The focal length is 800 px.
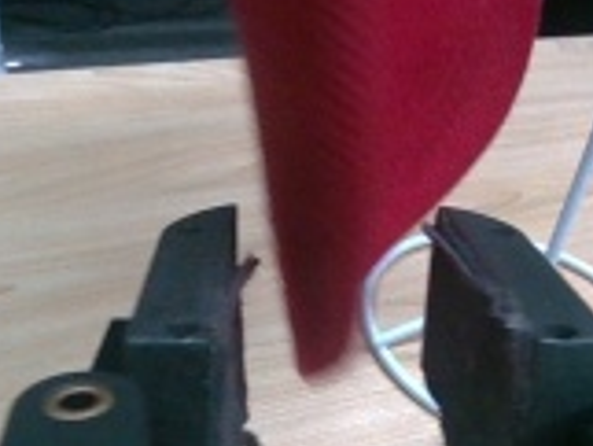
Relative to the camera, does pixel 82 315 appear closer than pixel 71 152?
Yes

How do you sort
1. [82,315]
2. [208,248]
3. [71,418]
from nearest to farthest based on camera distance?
[71,418] → [208,248] → [82,315]

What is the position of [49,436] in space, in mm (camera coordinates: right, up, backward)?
(-21, -18, -65)

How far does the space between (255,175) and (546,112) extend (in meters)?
0.23

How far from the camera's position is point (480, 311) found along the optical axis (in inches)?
3.38

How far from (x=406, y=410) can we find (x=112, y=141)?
0.22m

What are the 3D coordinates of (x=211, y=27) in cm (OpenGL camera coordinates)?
(-21.6, 49.1, -203.0)

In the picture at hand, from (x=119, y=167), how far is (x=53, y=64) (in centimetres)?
143.8

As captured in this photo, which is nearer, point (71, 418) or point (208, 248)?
point (71, 418)

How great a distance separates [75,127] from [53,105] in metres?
0.03

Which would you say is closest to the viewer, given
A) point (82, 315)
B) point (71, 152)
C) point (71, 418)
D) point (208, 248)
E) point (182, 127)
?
point (71, 418)

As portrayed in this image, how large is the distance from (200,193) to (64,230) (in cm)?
7.3

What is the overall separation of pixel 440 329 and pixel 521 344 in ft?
0.07

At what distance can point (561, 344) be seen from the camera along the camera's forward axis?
7.5cm

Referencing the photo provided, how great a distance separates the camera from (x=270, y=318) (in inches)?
13.24

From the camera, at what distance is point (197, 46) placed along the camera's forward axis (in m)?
1.94

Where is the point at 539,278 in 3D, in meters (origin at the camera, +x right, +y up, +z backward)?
(0.026, -0.006, -0.088)

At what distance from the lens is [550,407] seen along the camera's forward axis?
0.250ft

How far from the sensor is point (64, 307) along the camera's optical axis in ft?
1.05

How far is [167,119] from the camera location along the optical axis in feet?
1.50

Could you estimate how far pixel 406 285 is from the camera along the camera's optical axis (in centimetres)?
36.7

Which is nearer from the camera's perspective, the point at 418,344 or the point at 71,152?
the point at 418,344

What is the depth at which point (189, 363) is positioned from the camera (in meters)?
0.07
